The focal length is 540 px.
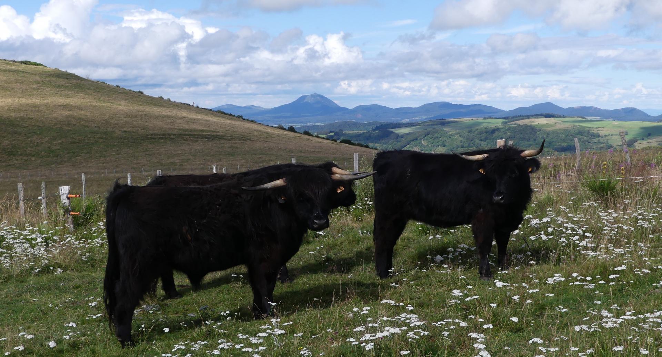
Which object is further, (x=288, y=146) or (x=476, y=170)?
(x=288, y=146)

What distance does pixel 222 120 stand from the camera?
7619 centimetres

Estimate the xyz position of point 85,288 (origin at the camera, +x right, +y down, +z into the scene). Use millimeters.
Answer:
(-4093, 1841, 8984)

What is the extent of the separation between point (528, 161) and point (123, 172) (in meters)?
40.5

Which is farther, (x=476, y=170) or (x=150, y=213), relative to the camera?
(x=476, y=170)

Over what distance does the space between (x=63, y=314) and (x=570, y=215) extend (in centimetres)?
853

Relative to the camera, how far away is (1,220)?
550 inches

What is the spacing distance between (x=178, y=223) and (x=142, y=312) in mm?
1926

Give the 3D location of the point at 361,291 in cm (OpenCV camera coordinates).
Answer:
(44, 162, 774)

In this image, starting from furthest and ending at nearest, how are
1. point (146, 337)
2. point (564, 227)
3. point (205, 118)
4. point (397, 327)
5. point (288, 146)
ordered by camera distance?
point (205, 118) → point (288, 146) → point (564, 227) → point (146, 337) → point (397, 327)

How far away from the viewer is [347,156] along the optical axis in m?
56.1

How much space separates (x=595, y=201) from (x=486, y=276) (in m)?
5.16

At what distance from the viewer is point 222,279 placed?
9.41m

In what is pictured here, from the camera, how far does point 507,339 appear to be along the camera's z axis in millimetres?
5238

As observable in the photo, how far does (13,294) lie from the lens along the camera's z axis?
858 centimetres

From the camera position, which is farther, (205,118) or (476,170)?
(205,118)

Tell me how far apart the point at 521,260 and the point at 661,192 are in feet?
16.3

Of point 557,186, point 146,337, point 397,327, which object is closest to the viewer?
point 397,327

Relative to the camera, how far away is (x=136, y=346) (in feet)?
19.5

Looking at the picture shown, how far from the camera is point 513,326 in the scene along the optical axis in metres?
5.57

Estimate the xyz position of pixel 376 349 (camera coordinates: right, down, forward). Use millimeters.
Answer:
(406, 1533, 4828)

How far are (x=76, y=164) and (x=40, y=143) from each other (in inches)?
313

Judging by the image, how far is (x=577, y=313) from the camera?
5949mm
